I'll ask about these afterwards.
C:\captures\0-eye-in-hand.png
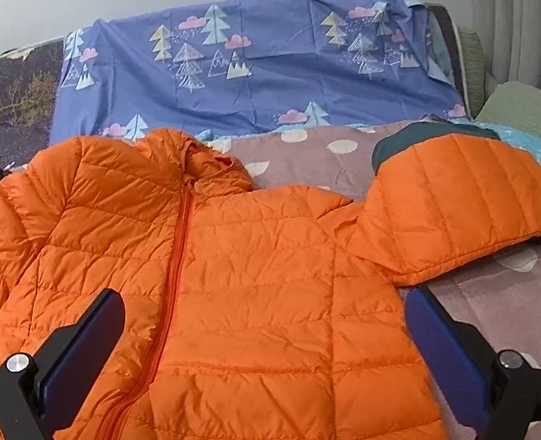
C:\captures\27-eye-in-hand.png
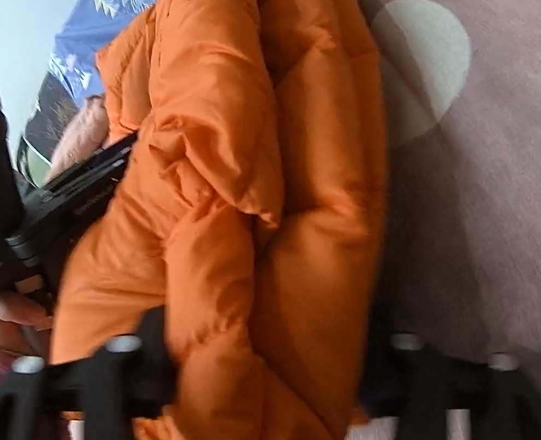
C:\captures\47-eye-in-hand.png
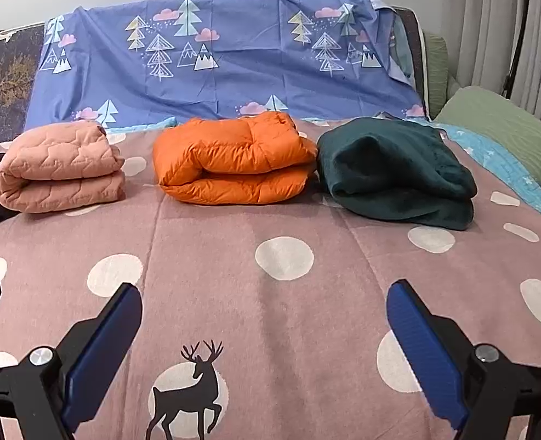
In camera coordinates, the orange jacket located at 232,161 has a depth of 46.5 centimetres.
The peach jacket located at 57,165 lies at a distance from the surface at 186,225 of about 22.2 centimetres.
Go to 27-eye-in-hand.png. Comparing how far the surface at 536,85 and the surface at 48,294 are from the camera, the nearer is the surface at 536,85.
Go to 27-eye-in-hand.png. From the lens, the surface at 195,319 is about 7.8 centimetres away.
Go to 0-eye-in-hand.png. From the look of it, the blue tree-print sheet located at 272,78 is 101.8 centimetres from the camera.
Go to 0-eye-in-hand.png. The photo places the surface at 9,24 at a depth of 97.9 centimetres.
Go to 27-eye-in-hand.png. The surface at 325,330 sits 7.9 centimetres from the camera.
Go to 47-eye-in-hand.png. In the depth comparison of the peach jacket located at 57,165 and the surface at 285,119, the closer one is the peach jacket located at 57,165.
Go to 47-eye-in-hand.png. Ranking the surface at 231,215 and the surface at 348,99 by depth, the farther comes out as the surface at 348,99.
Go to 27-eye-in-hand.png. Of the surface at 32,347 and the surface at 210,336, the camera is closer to the surface at 210,336.
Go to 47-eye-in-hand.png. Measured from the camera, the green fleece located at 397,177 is 45.3 centimetres away.
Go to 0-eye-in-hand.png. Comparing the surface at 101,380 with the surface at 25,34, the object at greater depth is the surface at 25,34.
